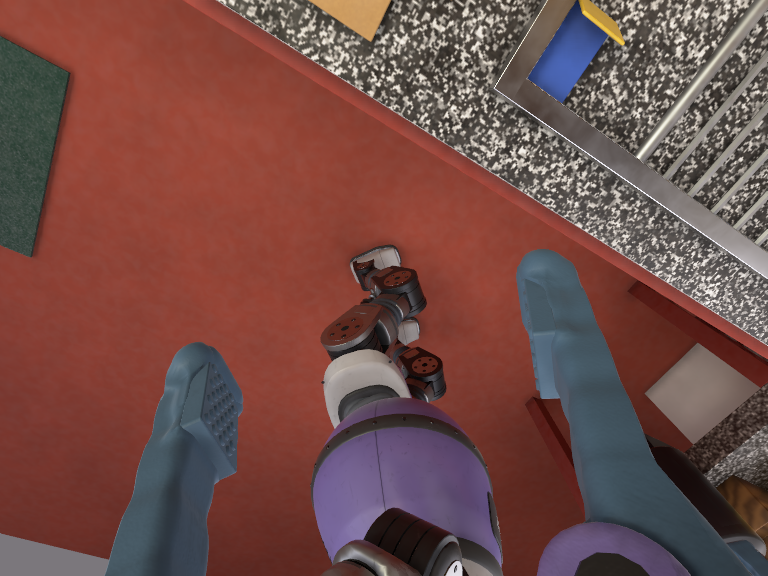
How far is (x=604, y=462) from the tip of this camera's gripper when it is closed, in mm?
84

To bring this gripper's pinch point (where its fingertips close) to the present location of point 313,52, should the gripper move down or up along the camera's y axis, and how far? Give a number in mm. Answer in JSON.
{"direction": "up", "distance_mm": 293}

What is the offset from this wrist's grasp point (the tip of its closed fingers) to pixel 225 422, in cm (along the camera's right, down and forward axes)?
(-4.2, 2.4, -2.1)

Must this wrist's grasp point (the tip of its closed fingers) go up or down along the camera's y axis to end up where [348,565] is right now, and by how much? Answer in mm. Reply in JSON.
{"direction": "down", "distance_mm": 247}

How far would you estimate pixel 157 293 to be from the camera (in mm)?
1562

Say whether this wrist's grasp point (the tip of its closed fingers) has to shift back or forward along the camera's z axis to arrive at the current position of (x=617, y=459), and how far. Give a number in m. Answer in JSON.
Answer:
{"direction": "back", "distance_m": 0.073}

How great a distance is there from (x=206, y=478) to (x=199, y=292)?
1627mm

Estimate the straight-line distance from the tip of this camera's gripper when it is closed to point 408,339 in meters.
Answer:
1.524

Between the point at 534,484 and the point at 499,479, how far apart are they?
0.690 feet

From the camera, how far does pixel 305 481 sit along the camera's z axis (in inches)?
81.53

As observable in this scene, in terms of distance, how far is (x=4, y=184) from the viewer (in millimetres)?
1343

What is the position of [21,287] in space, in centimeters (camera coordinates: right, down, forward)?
(-141.6, -0.2, 152.4)

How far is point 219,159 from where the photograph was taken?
1.355 m

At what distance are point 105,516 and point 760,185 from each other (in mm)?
2923

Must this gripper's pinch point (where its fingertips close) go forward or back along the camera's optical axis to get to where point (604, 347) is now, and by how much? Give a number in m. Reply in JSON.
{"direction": "back", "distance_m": 0.051}

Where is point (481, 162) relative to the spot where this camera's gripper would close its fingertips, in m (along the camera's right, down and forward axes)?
(0.136, -0.184, 0.390)

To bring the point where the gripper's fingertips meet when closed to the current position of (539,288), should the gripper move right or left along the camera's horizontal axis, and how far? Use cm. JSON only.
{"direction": "right", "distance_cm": 4.8}

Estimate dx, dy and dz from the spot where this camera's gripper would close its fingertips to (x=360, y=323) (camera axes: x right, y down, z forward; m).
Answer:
(-0.057, 0.078, 0.886)

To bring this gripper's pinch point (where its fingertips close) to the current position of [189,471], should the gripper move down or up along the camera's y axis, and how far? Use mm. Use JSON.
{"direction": "down", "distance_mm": 29}

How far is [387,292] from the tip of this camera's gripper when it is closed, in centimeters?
103.4
